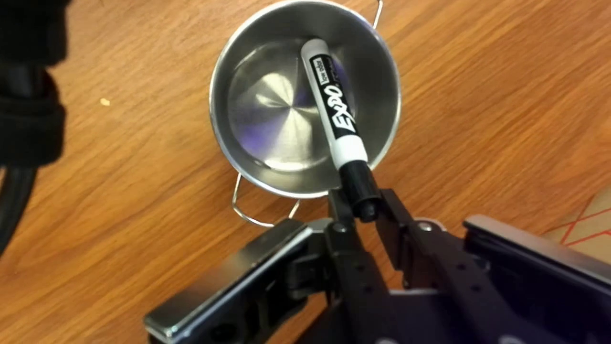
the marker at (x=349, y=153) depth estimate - 166 millimeters
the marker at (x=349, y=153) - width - 16 millimeters
